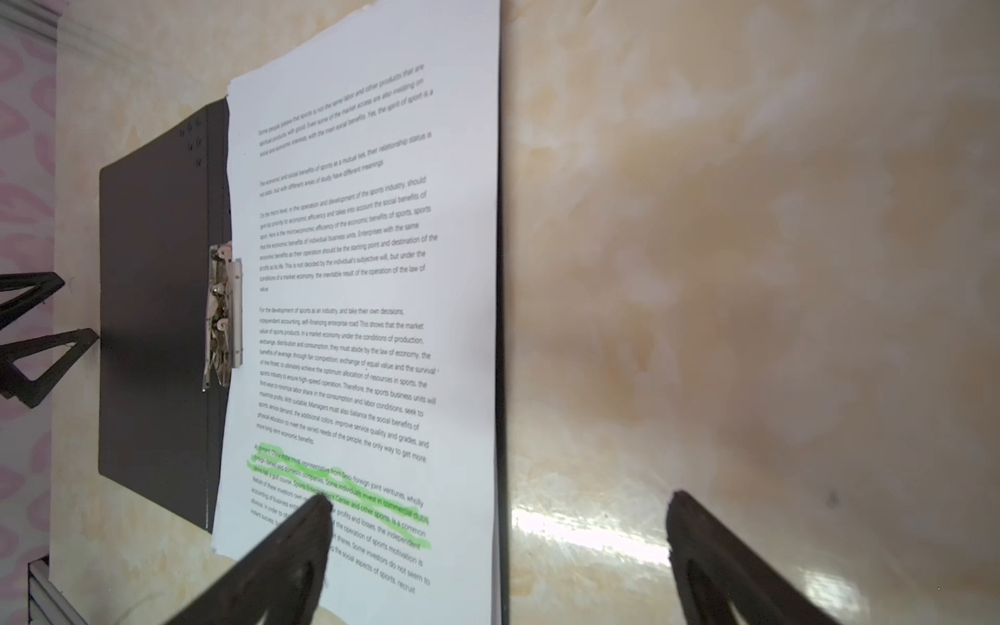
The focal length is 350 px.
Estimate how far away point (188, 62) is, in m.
0.293
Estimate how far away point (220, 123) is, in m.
0.265
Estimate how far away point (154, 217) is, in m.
0.316
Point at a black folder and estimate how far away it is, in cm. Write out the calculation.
Pixel: (164, 189)
Edge pixels: (164, 507), (165, 132)
Apparent size = √((165 − 164)² + (507 − 132)²) = 375 px
Actual size ≈ 30.5 cm
Depth = focal length × actual size / apparent size = 350 × 30.5 / 375 = 28.5 cm
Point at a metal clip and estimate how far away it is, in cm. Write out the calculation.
Pixel: (224, 309)
Edge pixels: (221, 384), (227, 242)
Apparent size = √((227 − 221)² + (384 − 242)²) = 142 px
Actual size ≈ 9.6 cm
Depth = focal length × actual size / apparent size = 350 × 9.6 / 142 = 23.7 cm
